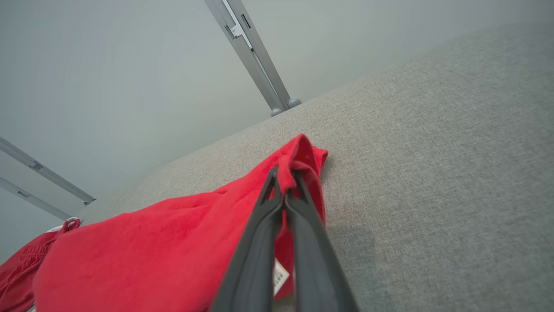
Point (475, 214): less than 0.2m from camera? Yes.
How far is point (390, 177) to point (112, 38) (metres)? Around 0.698m.
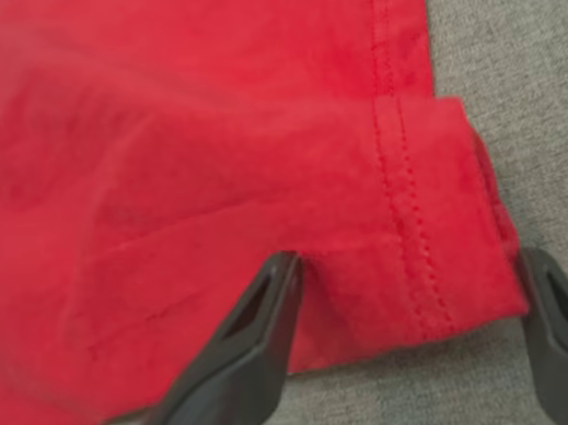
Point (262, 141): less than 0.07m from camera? No.
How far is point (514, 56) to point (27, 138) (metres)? Around 0.165m.
